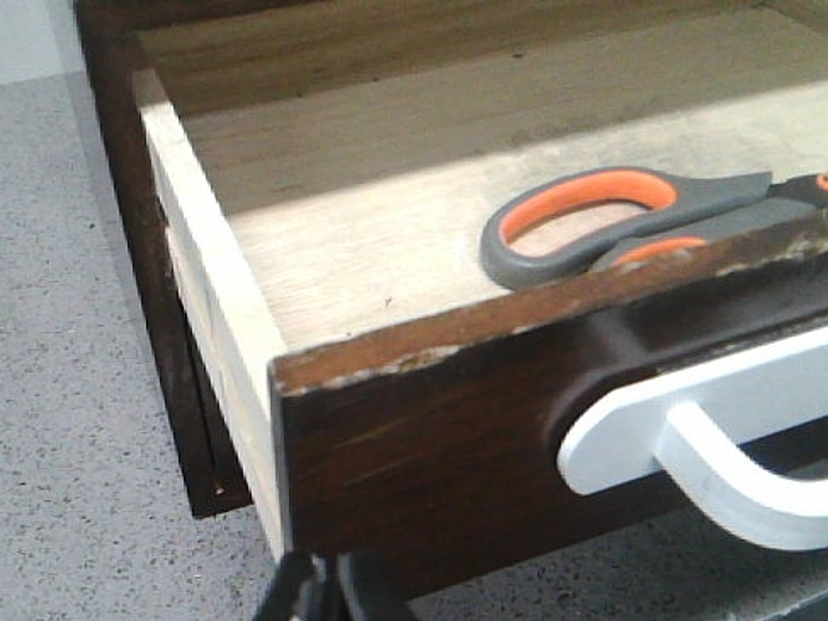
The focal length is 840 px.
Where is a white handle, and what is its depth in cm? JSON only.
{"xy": [733, 427], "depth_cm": 18.0}
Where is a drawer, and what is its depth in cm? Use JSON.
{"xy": [446, 441], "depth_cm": 16.0}
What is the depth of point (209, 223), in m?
0.19
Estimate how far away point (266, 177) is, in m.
0.32
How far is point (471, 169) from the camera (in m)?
0.32
